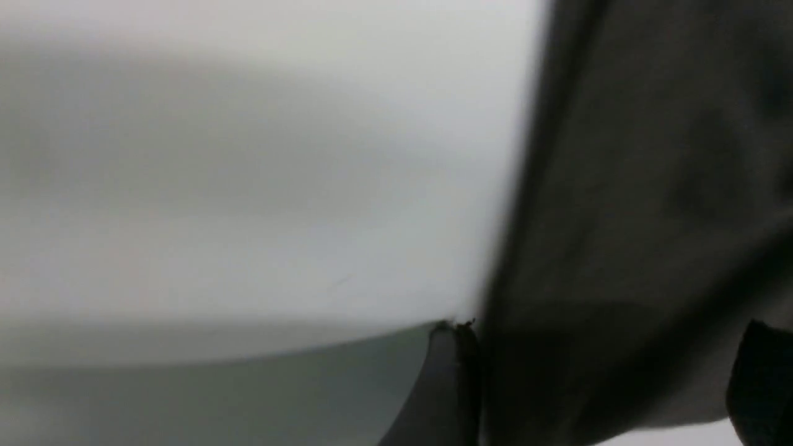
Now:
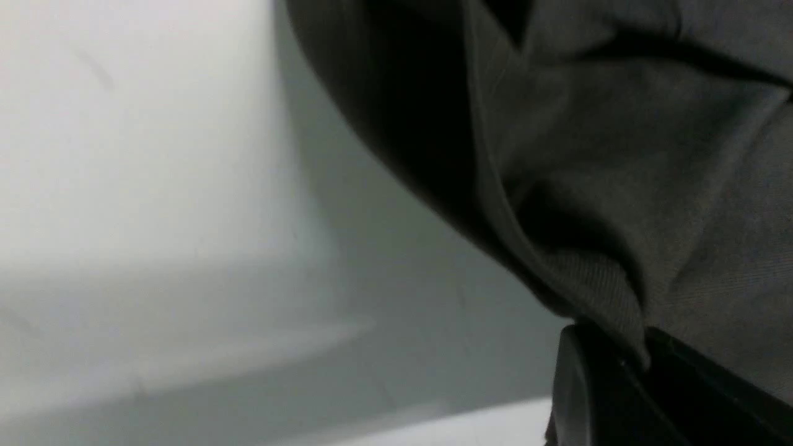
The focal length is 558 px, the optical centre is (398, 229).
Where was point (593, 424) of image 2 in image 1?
on the gripper
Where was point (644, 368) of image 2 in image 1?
on the gripper
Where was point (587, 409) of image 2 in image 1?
on the gripper
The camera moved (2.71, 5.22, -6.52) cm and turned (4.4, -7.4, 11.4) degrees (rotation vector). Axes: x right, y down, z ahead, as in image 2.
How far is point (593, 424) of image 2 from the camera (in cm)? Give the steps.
Match in image 1: it moves with the camera, so can't triangulate
Depth ≈ 8.5 cm
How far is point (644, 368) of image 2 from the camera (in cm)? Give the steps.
Match in image 1: it moves with the camera, so can't triangulate
Depth ≈ 10.0 cm
